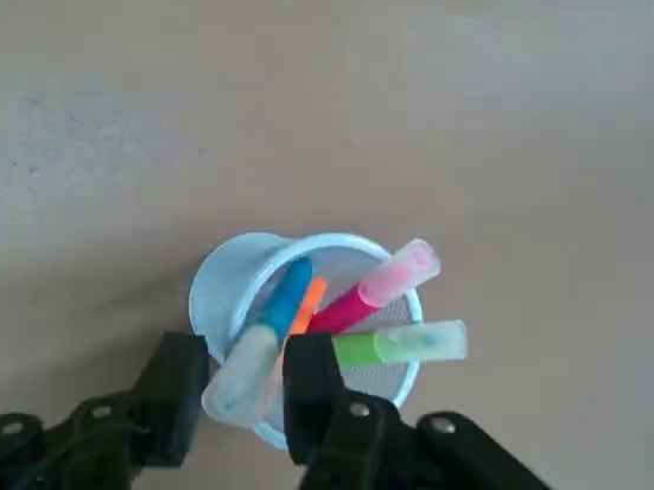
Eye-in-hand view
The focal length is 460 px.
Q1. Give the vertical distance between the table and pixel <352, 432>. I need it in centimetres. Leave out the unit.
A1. 17.9

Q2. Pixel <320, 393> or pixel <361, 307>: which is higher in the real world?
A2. pixel <320, 393>

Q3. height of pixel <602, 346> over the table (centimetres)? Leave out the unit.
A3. 0.0

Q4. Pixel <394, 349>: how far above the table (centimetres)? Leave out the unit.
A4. 9.6

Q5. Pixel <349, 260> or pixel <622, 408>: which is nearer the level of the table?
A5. pixel <622, 408>

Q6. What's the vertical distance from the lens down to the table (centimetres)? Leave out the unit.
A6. 25.9

